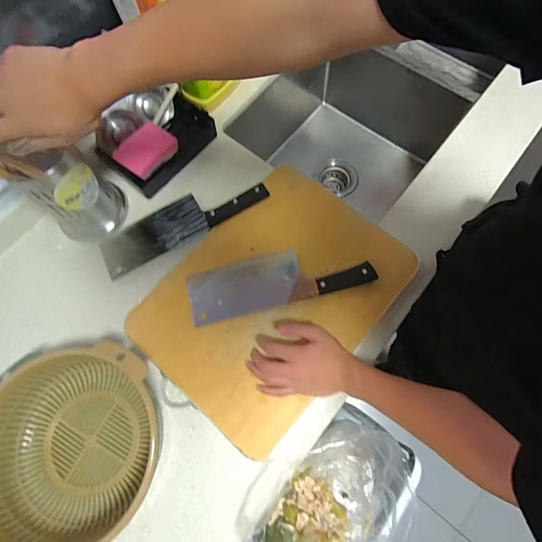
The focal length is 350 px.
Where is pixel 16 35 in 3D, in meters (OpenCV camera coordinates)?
(-0.486, -0.450, 0.661)

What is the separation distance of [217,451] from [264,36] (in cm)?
49.4

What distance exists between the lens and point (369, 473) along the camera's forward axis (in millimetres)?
482

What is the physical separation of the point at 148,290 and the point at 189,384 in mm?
166

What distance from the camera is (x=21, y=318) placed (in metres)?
0.561

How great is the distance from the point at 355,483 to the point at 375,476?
0.118 feet

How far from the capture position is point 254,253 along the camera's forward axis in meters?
0.565

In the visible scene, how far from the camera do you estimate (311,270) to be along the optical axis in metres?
0.550

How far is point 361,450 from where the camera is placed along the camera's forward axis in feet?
1.636

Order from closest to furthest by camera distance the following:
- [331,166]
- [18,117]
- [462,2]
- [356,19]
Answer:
[462,2]
[356,19]
[18,117]
[331,166]

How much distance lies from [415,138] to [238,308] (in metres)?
0.646

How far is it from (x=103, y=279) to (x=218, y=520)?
1.298 feet

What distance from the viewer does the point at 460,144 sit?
0.627 meters

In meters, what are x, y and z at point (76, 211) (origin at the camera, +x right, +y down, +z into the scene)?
(-0.292, -0.089, 0.519)

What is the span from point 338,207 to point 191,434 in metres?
0.417

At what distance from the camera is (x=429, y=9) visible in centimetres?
19.2

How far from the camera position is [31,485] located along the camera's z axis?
471 millimetres

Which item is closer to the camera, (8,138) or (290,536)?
(8,138)

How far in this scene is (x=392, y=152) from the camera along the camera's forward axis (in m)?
0.885

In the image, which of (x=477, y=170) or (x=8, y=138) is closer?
(x=8, y=138)

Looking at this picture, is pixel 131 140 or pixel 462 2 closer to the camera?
pixel 462 2

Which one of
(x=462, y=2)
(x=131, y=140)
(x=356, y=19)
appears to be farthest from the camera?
(x=131, y=140)

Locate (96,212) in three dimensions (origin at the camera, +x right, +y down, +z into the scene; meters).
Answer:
(-0.295, -0.099, 0.584)
